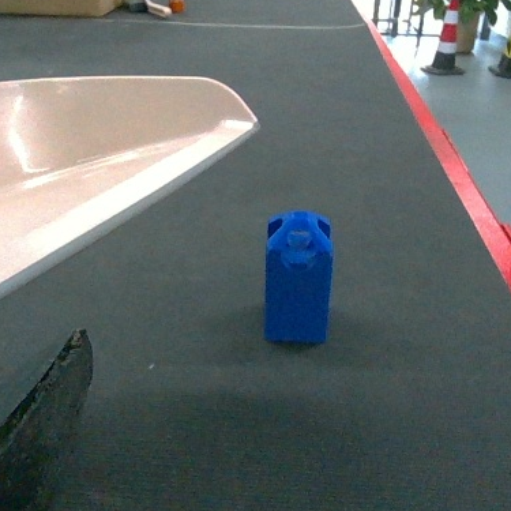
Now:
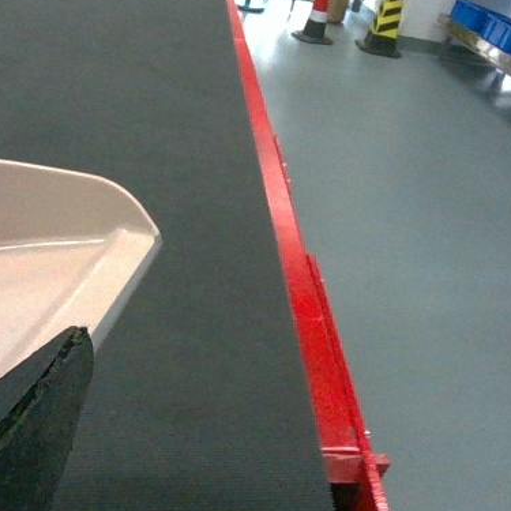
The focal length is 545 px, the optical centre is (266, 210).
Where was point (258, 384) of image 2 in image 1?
[479, 326]
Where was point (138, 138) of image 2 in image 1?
[314, 139]
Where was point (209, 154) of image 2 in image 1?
[382, 147]
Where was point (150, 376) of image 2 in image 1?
[373, 318]
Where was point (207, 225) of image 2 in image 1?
[396, 202]
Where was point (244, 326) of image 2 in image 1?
[453, 279]
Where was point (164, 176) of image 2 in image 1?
[345, 166]
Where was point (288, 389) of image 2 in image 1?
[510, 330]
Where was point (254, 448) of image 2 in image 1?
[488, 377]
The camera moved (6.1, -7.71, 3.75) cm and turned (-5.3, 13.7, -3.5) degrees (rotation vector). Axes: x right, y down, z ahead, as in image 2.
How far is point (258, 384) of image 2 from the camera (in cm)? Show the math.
In image 1: (479, 326)
Lens distortion: small
Without the rotation = (479, 326) rotated by (5.3, -13.7, 3.5) degrees = (332, 277)
Disparity in y = 277 - 384 = -107 px
Pixels from centre = 277 - 210 = 67 px
Depth = (focal length * move down - pixels from centre * move ahead) / disparity = (545 * (-7.71) - 67 * 3.75) / (-107) = (-4201.95 - 251.25) / (-107) = -4453.2 / (-107) = 41.6 cm
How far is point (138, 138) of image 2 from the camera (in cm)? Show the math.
In image 1: (314, 139)
Lens distortion: small
Without the rotation = (314, 139) rotated by (5.3, -13.7, 3.5) degrees = (189, 85)
Disparity in y = 85 - 138 = -53 px
Pixels from centre = 85 - 210 = -125 px
Depth = (focal length * move down - pixels from centre * move ahead) / disparity = (545 * (-7.71) - (-125) * 3.75) / (-53) = (-4201.95 - (-468.75)) / (-53) = -3733.2 / (-53) = 70.4 cm
